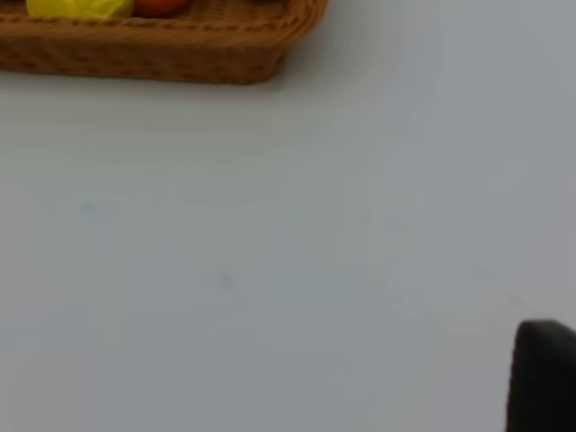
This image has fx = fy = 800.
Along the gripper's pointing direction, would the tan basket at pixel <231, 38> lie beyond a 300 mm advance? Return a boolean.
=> True
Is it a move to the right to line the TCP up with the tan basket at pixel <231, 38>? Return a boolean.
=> True
